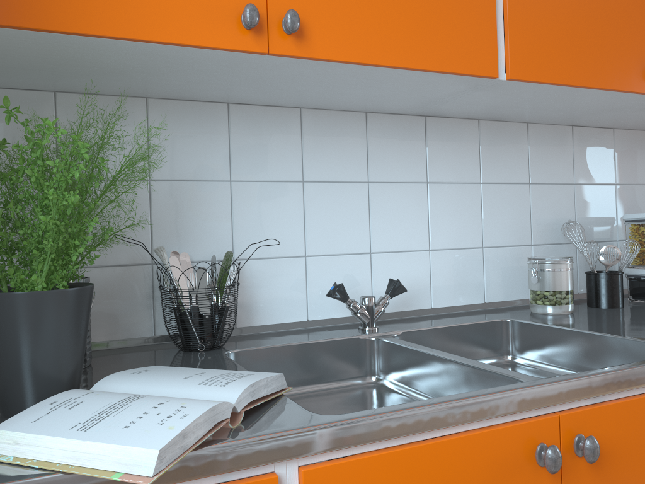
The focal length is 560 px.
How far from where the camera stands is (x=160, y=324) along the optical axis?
1249mm

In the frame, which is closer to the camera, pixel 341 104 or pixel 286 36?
pixel 286 36

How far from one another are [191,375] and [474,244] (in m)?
1.06

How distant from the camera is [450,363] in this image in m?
1.03

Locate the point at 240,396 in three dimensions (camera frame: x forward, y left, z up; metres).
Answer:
(0.69, 0.08, -0.20)

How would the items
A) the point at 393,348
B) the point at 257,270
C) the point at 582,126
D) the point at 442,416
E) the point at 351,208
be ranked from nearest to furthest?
1. the point at 442,416
2. the point at 393,348
3. the point at 257,270
4. the point at 351,208
5. the point at 582,126

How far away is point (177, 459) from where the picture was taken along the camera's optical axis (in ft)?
1.84

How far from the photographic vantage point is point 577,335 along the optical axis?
1235 mm

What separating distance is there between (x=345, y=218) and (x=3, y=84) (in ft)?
2.68

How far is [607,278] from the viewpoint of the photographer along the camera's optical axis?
1.53 m

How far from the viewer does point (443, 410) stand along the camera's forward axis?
2.42 feet

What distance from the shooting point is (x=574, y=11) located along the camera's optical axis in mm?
1277

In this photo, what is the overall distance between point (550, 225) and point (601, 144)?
35cm

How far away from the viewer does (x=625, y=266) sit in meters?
1.54

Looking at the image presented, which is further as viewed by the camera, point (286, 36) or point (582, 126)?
point (582, 126)

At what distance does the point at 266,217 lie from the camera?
4.44 feet

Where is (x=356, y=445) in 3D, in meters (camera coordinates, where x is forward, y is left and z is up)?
(0.68, -0.06, -0.26)

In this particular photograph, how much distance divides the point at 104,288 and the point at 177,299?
207mm

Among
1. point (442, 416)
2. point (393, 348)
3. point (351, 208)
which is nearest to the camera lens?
point (442, 416)

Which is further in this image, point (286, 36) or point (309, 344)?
point (309, 344)

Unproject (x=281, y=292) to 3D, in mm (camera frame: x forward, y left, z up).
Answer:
(1366, 58, -138)

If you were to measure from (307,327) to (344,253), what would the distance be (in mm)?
212

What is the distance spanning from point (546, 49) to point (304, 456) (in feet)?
3.41
